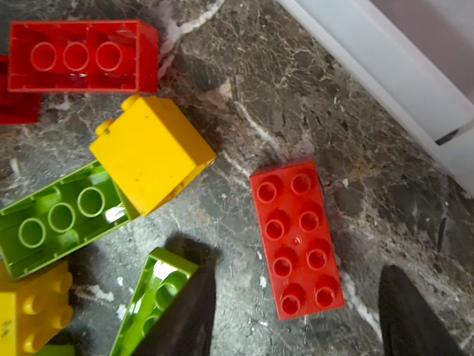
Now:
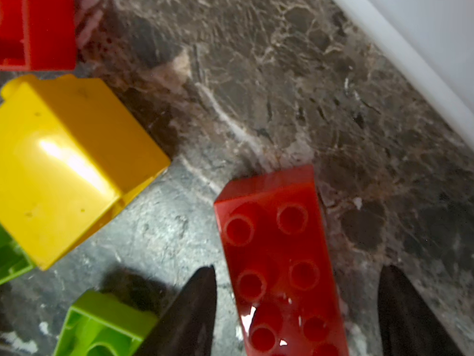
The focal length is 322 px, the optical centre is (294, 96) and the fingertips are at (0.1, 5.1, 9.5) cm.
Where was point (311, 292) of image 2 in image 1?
[313, 233]
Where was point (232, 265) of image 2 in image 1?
[261, 217]
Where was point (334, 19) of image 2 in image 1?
[325, 59]
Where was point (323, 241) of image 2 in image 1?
[322, 204]
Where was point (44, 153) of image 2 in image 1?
[149, 140]
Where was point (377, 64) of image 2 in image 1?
[355, 87]
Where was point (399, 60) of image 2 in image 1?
[367, 85]
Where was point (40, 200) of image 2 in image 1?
[144, 170]
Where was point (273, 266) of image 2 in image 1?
[289, 217]
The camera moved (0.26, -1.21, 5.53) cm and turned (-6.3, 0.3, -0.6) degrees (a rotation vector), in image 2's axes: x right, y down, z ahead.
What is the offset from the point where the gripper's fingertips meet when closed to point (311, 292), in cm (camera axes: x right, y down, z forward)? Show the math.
Same point in image 1: (313, 233)
Lens distortion: small
Without the rotation = (313, 233) rotated by (6.3, -0.3, 0.6) degrees = (309, 193)
Shift in y = 193 - 292 = -99 px
Pixels from centre = 193 - 96 = 97 px
Depth = (focal length · move down - pixels from centre · move ahead) / shift = (322 · (-1.21) - 97 · 5.53) / (-99) = (-389.62 - 536.41) / (-99) = -926.03 / (-99) = 9.4 cm
Right of the camera ≈ 0.5 cm
Down from the camera ≈ 5.3 cm
Offset = (right, down, depth) - fingertips = (0.5, 5.3, 9.4) - (0.1, 5.1, 9.5) = (0.4, 0.2, -0.1) cm
Would the fingertips close on that exact spot? yes
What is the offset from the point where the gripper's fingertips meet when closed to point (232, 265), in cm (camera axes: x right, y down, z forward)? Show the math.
Same point in image 1: (261, 217)
Lens distortion: small
Without the rotation = (261, 217) rotated by (6.3, -0.3, 0.6) degrees = (259, 178)
Shift in y = 178 - 265 = -87 px
Pixels from centre = 178 - 96 = 82 px
Depth = (focal length · move down - pixels from centre · move ahead) / shift = (322 · (-1.21) - 82 · 5.53) / (-87) = (-389.62 - 453.46) / (-87) = -843.08 / (-87) = 9.7 cm
Right of the camera ≈ -1.9 cm
Down from the camera ≈ 4.7 cm
Offset = (right, down, depth) - fingertips = (-1.9, 4.7, 9.7) - (0.1, 5.1, 9.5) = (-2.0, -0.4, 0.2) cm
Would the fingertips close on that exact spot? yes
